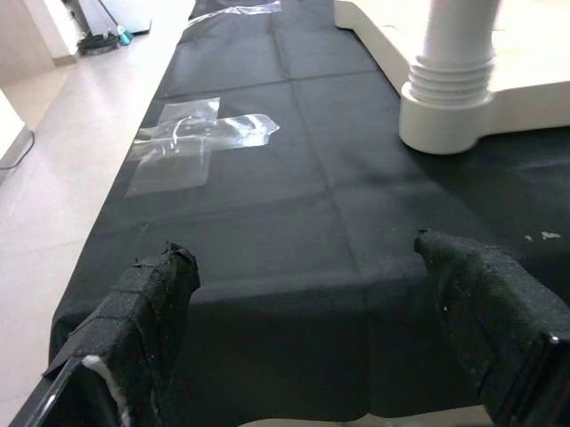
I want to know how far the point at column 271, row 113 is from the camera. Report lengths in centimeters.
Looks like 28.7 centimeters.
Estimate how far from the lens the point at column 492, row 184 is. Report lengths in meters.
I'd say 0.196 meters.
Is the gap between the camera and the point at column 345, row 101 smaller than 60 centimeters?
yes
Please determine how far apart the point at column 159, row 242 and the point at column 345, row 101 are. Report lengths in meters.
Close to 0.184 meters.
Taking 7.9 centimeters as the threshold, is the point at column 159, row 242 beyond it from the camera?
yes
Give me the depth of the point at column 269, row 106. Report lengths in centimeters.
It's 29.7 centimeters away.
